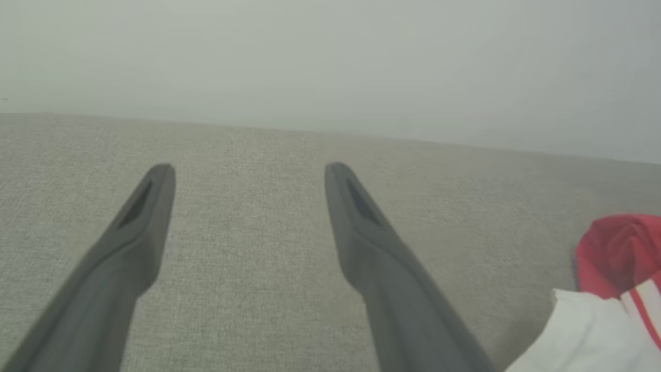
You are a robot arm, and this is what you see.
Q1. Which sits further from the lens, the point at (653, 67) or the point at (516, 331)?
A1. the point at (653, 67)

Q2. Which sits further from the lens, the point at (309, 272) or the point at (365, 20)?
A2. the point at (365, 20)

Q3. Which sits further from the lens, the point at (442, 222) or the point at (283, 310)?
A3. the point at (442, 222)

Q4. Determine the distance from the point at (545, 341) to the point at (365, 20). Give it in centimetres.
A4. ~45.2 centimetres

